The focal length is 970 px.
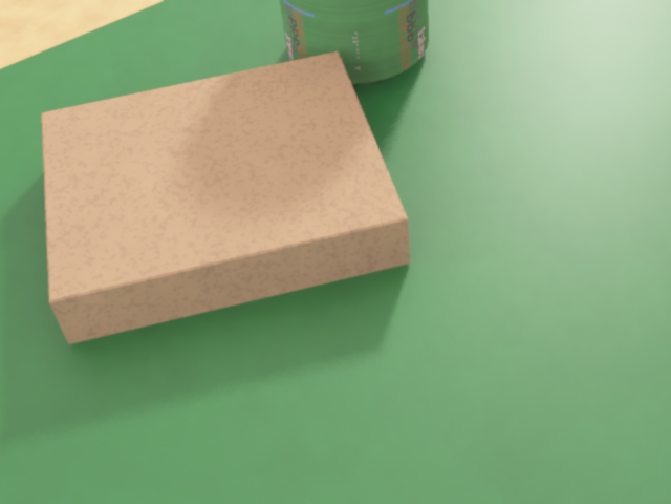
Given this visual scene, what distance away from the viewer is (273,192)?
1.416ft

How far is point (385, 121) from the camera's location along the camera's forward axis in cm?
50.4

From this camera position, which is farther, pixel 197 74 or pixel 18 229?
pixel 197 74

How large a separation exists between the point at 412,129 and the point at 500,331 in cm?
13.7

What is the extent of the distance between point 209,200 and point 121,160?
0.054m

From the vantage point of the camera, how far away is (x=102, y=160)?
0.457 m

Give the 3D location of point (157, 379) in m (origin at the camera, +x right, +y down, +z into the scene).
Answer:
(-0.074, 0.053, 0.403)

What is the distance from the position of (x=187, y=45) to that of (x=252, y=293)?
205mm

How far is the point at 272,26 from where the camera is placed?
1.878 feet

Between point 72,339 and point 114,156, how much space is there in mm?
92

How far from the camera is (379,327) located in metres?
0.412

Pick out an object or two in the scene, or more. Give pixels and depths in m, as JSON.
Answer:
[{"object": "box", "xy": [213, 196], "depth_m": 0.433}]

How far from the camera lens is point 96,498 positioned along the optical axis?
36.8cm

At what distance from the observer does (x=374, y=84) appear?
1.727 ft

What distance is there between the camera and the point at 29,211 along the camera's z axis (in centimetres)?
48.0

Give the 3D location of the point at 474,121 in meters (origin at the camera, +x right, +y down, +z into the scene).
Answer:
(0.072, -0.067, 0.498)
